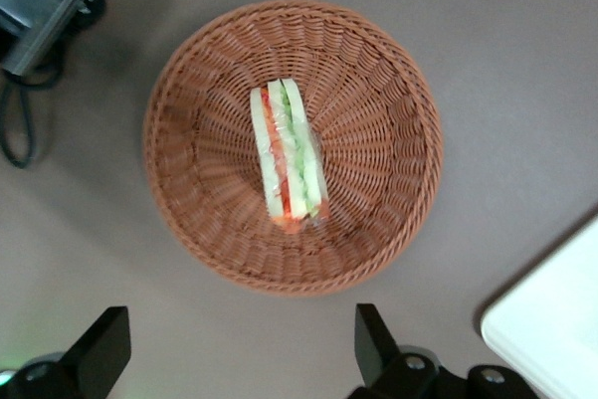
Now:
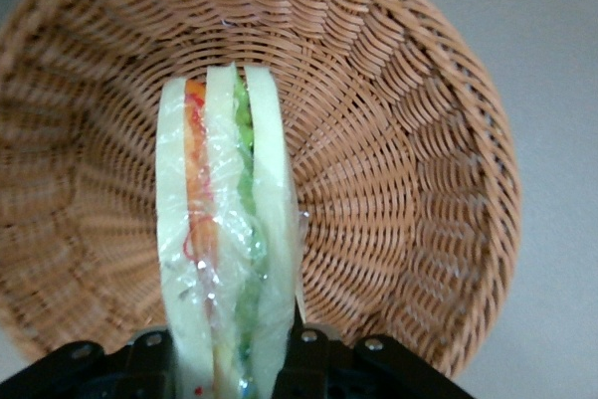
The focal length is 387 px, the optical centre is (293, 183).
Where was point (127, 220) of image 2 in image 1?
[225, 168]
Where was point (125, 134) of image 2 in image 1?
[222, 118]
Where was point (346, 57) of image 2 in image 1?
[338, 55]
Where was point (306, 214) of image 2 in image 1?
[328, 144]
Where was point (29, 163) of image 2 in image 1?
[174, 140]
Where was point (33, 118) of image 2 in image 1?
[176, 115]
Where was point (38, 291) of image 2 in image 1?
[186, 212]
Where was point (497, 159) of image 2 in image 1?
[422, 95]
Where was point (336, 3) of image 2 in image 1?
[327, 30]
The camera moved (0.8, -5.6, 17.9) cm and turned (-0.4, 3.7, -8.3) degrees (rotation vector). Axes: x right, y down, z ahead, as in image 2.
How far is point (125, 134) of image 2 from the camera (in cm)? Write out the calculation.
Same point in image 1: (222, 118)
Lens distortion: small
Corrected for the turn = (222, 118) rotated by (0.4, -3.7, 8.3) degrees = (206, 103)
Disparity in x = 206 - 125 = 81 px
Pixels from centre = 206 - 293 = -87 px
Depth = (focal length × move right - pixels from centre × move ahead) / disparity = (387 × 0.8 - (-87) × 17.9) / 81 = (309.6 - (-1557.3)) / 81 = 1866.9 / 81 = 23.0 cm
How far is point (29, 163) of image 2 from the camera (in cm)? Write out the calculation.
Same point in image 1: (174, 140)
Lens distortion: small
Corrected for the turn = (174, 140) rotated by (0.4, -3.7, 8.3) degrees = (154, 117)
Disparity in x = 154 - 29 = 125 px
Pixels from centre = 154 - 293 = -139 px
Depth = (focal length × move right - pixels from centre × move ahead) / disparity = (387 × 0.8 - (-139) × 17.9) / 125 = (309.6 - (-2488.1)) / 125 = 2797.7 / 125 = 22.4 cm
